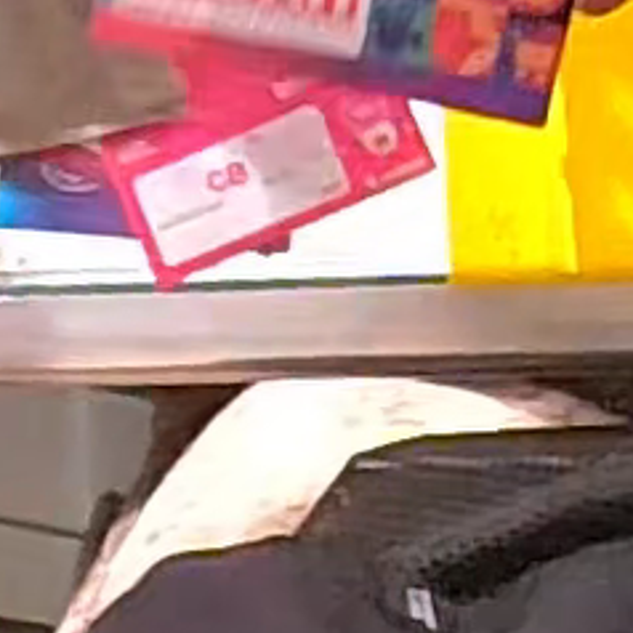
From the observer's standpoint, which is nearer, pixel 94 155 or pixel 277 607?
pixel 277 607

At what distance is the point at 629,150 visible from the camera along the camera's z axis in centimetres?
44.5

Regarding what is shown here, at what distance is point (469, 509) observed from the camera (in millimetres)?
422

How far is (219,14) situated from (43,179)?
0.503 feet

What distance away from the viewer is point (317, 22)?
335mm

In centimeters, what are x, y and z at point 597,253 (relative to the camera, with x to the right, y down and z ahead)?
(7.7, -1.7, 44.1)

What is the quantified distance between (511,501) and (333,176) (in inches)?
4.37

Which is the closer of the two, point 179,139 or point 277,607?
point 277,607

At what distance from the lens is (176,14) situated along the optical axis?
0.336 metres

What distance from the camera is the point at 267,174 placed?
18.60 inches

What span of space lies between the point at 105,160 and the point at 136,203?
0.016m

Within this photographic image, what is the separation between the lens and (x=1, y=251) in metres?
0.844

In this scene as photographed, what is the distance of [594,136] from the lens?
17.55 inches

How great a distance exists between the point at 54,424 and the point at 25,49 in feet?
3.237

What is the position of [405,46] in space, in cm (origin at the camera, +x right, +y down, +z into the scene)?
(1.9, -5.7, 33.6)

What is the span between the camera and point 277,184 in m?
0.472

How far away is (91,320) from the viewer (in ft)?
1.914

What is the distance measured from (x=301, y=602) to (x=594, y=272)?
0.140 metres

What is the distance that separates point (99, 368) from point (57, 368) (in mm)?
16

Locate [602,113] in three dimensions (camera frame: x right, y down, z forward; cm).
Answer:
(8.0, -5.7, 44.6)
